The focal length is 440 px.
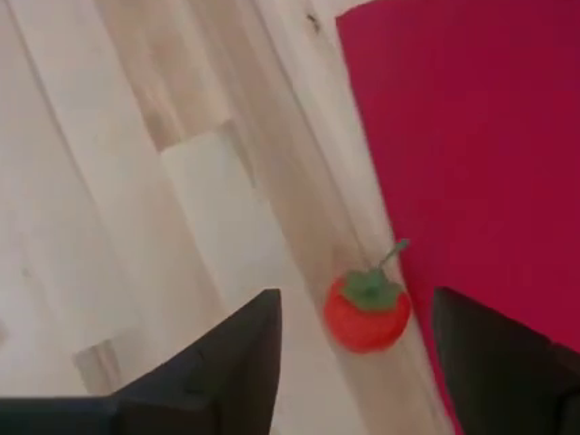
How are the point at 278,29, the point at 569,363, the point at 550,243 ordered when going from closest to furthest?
the point at 569,363 < the point at 550,243 < the point at 278,29

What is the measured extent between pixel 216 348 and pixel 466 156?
180 millimetres

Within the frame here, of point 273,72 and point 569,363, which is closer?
point 569,363

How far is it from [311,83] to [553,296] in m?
0.16

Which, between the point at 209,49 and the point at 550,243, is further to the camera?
the point at 209,49

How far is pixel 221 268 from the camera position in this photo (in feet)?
0.76

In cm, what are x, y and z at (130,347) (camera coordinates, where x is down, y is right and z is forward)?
(7.0, -8.5, 23.7)

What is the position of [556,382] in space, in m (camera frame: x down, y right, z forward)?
(0.023, 0.037, 0.058)

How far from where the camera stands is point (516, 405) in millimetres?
66

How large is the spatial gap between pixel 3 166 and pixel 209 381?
0.790 ft

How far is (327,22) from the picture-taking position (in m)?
0.23

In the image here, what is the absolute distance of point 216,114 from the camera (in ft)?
0.77

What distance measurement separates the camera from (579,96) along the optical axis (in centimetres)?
20.6

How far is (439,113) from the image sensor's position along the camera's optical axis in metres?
0.21

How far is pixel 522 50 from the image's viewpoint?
0.685 ft

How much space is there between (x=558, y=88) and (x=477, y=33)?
4.8cm

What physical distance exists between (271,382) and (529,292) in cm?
16.9

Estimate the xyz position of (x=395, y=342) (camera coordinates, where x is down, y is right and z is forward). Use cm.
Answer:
(5.8, 4.9, 20.0)

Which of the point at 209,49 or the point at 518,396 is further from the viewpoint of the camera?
the point at 209,49

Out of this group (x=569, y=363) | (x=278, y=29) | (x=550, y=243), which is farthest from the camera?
(x=278, y=29)

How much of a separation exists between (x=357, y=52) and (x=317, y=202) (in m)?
0.08

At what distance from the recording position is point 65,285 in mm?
242

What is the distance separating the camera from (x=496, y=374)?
0.07m
